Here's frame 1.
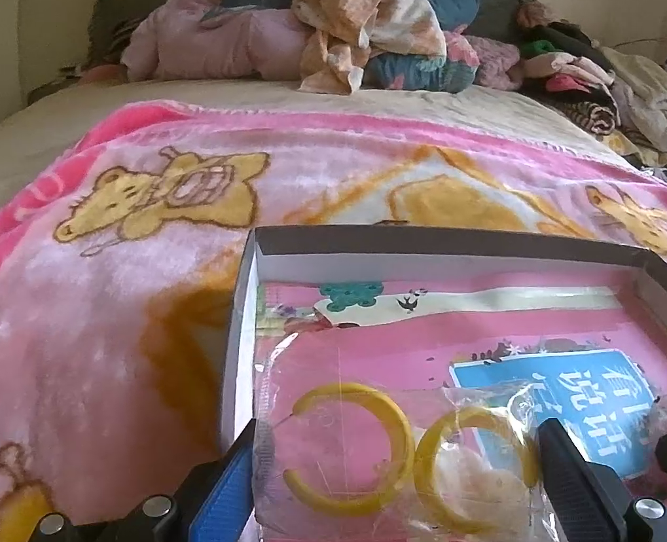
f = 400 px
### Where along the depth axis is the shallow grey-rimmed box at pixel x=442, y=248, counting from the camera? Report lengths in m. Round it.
0.24

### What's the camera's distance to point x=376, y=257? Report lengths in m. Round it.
0.24

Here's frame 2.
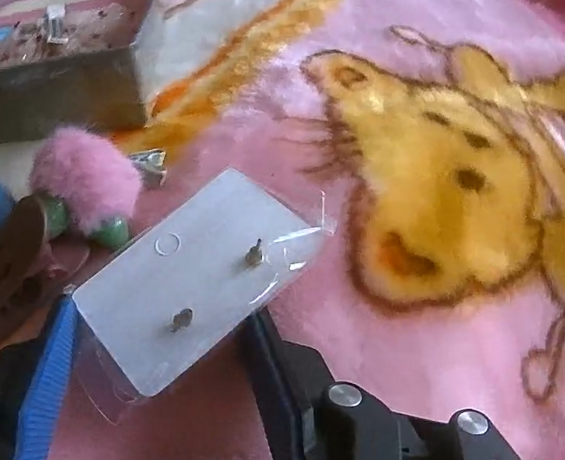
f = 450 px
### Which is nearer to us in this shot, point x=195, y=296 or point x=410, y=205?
point x=195, y=296

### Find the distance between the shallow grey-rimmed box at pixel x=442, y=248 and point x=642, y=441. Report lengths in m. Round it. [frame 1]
0.16

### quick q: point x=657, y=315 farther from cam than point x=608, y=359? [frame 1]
yep

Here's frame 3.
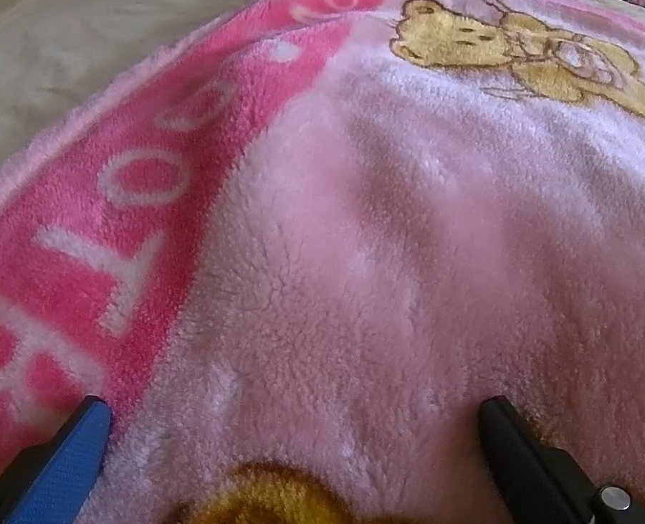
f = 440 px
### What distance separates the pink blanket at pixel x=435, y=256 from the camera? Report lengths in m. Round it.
0.12

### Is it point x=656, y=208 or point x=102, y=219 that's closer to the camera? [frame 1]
point x=102, y=219

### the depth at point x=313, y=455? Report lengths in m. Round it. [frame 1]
0.09

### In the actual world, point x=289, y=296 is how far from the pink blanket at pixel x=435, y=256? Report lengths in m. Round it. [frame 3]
0.04

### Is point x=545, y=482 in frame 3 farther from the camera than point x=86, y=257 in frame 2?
nope

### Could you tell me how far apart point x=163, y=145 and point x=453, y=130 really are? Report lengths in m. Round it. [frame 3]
0.11

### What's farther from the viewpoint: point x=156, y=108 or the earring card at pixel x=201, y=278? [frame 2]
point x=156, y=108

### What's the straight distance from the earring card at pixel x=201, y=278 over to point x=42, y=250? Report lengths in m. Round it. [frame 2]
0.05

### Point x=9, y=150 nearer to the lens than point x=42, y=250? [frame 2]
nope

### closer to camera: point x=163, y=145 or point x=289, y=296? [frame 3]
point x=289, y=296

